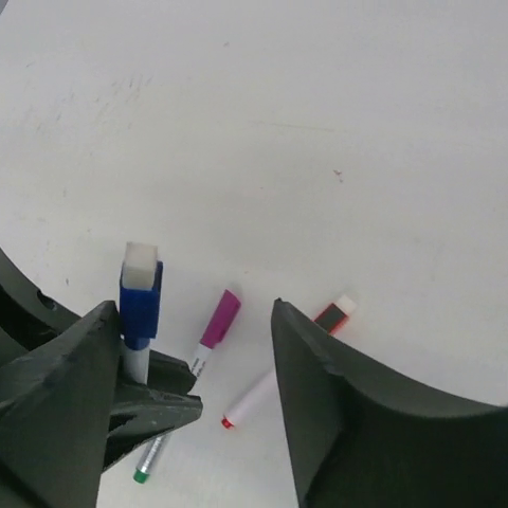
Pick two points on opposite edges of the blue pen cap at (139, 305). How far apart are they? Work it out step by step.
Real size ≈ 1.2 cm
Edge pixels: (120, 305), (159, 305)
Size in pixels = 159 - 120 = 39 px
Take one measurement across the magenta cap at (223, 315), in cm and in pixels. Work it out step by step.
Real size ≈ 4.1 cm
Edge pixels: (208, 347), (234, 294)
Size in pixels = √((234 - 208)² + (347 - 294)²) = 59 px
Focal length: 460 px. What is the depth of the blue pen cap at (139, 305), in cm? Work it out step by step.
Distance from the camera = focal length · real size / size in pixels = 460 · 1.2 / 39 = 14.2 cm
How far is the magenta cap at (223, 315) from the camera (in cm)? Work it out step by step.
Distance from the camera = focal length · real size / size in pixels = 460 · 4.1 / 59 = 32.0 cm
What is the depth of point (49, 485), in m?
0.080
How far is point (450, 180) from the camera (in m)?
0.304
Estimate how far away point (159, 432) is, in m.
0.192
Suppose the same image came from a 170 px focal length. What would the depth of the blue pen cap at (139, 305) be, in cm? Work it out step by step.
Distance from the camera = focal length · real size / size in pixels = 170 · 1.2 / 39 = 5.2 cm
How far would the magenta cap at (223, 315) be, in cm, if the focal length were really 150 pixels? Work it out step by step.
Distance from the camera = focal length · real size / size in pixels = 150 · 4.1 / 59 = 10.4 cm
